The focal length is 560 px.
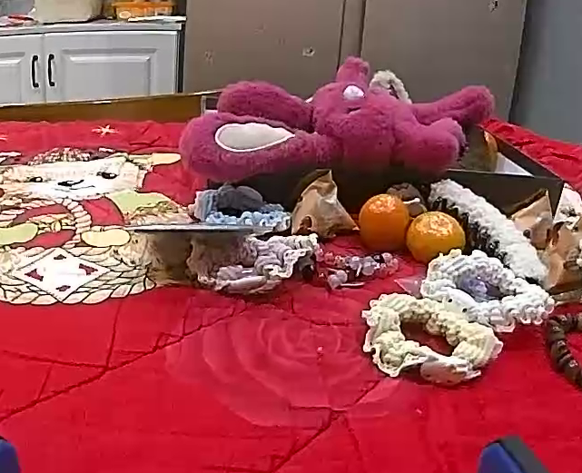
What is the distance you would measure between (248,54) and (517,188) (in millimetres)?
1032

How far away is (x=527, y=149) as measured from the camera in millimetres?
664

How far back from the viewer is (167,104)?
76.0cm

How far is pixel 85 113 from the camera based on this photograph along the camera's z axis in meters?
0.738

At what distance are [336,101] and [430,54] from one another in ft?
3.580

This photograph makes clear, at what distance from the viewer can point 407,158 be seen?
411mm

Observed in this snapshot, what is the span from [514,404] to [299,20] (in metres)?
1.244

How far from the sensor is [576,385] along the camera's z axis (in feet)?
0.857

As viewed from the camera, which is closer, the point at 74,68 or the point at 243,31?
the point at 243,31

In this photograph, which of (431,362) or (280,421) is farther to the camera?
(431,362)

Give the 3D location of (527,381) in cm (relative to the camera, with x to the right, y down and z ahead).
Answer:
(12.2, 7.3, 26.2)

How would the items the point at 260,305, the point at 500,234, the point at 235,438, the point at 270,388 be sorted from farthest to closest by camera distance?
the point at 500,234 → the point at 260,305 → the point at 270,388 → the point at 235,438

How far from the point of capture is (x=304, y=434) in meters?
0.219

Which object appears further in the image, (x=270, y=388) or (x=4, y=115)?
(x=4, y=115)

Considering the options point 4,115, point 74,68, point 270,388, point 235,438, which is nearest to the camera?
point 235,438

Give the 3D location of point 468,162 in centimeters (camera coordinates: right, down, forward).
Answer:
(15.8, -6.7, 47.3)

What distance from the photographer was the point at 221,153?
14.07 inches

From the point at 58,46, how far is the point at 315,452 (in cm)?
177.1

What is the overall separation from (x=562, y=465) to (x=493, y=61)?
140.6 cm

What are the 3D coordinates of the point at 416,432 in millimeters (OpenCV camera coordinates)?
(55, 83, 225)

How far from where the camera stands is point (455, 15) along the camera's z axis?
4.419 ft

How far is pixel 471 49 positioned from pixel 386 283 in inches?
49.39

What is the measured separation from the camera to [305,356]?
26.7 centimetres
